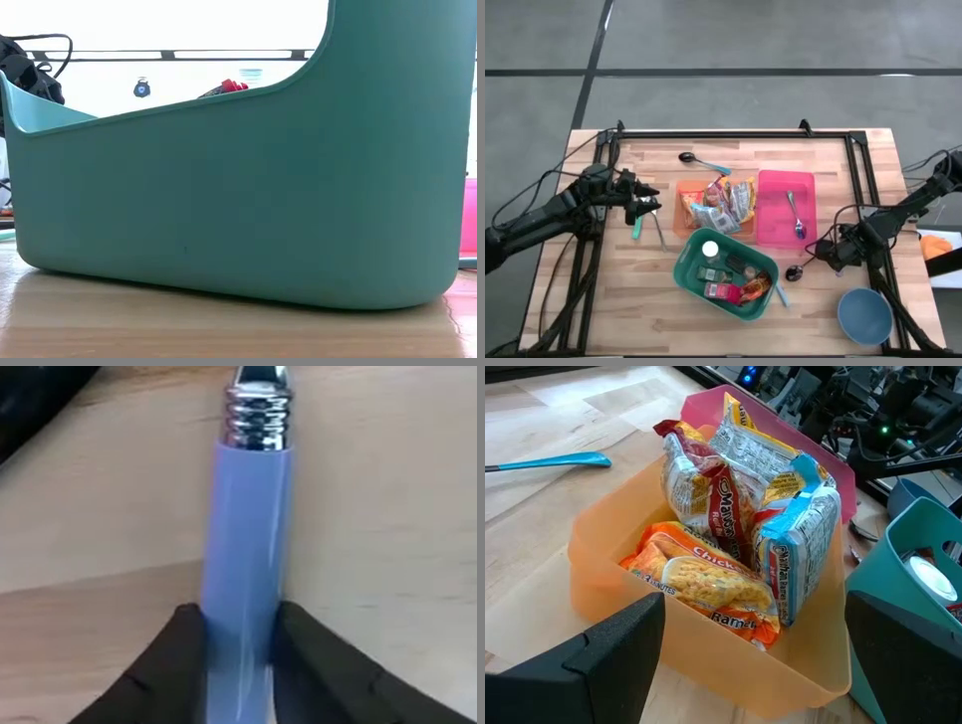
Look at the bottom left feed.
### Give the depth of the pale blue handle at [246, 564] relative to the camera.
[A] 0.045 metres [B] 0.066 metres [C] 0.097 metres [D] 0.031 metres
C

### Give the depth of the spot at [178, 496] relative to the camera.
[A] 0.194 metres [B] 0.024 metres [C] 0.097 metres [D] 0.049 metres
C

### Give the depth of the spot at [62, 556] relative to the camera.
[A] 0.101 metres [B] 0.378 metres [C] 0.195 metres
A

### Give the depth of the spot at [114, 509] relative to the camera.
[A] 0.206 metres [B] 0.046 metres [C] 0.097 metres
C

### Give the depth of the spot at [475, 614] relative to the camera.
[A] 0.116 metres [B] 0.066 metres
A

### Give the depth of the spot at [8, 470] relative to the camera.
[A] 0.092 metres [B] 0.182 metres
A

